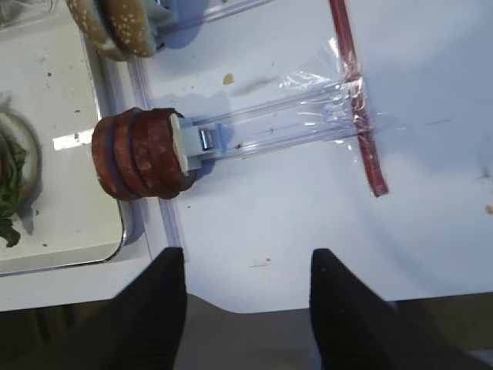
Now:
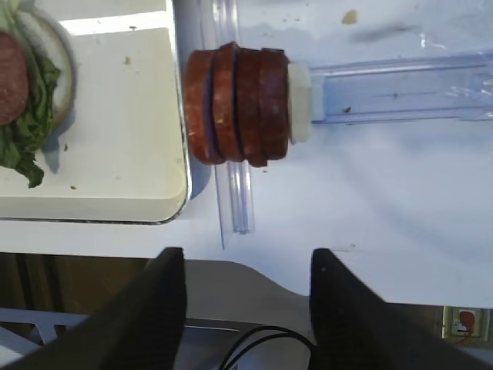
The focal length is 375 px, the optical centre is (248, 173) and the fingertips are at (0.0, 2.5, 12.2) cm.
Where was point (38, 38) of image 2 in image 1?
[9, 130]
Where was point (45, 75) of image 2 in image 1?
[15, 156]
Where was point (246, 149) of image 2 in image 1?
[149, 183]
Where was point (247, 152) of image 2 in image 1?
[150, 185]
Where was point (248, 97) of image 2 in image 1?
[140, 144]
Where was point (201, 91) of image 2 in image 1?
[102, 143]
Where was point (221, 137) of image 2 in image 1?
[126, 176]
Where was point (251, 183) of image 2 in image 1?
[180, 220]
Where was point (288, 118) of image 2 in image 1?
[175, 156]
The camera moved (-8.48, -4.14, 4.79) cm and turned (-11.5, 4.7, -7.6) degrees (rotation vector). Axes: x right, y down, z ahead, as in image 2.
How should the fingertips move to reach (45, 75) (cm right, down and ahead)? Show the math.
In image 1: (15, 156)
Lens distortion: small
Corrected for the turn = (15, 156) rotated by (11.5, -4.7, 7.6) degrees = (-31, 39)
Shift in x = -31 - 45 = -76 px
Pixels from centre = -31 - 248 = -279 px
Depth = (focal length * move right - pixels from centre * move ahead) / shift = (375 * (-8.48) - (-279) * 4.79) / (-76) = (-3180 - (-1336.41)) / (-76) = -1843.59 / (-76) = 24.3 cm
Right of the camera ~ -13.0 cm
Down from the camera ~ -6.3 cm
Offset = (right, down, depth) - fingertips = (-13.0, -6.3, 24.3) - (0.0, 2.5, 12.2) = (-13.0, -8.8, 12.1) cm
Between the fingers? no
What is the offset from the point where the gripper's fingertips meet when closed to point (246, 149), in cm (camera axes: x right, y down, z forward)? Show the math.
In image 1: (149, 183)
Lens distortion: small
Corrected for the turn = (149, 183) rotated by (11.5, -4.7, 7.6) degrees = (118, 90)
Shift in x = 118 - 246 = -128 px
Pixels from centre = 118 - 248 = -130 px
Depth = (focal length * move right - pixels from centre * move ahead) / shift = (375 * (-8.48) - (-130) * 4.79) / (-128) = (-3180 - (-622.7)) / (-128) = -2557.3 / (-128) = 20.0 cm
Right of the camera = (x - centre x) * depth / focal length = (246 - 248) * 20.0 / 375 = -0.1 cm
Down from the camera = (y - centre y) * depth / focal length = (149 - 173) * 20.0 / 375 = -1.3 cm
Offset = (right, down, depth) - fingertips = (-0.1, -1.3, 20.0) - (0.0, 2.5, 12.2) = (-0.1, -3.8, 7.8) cm
Between the fingers? no
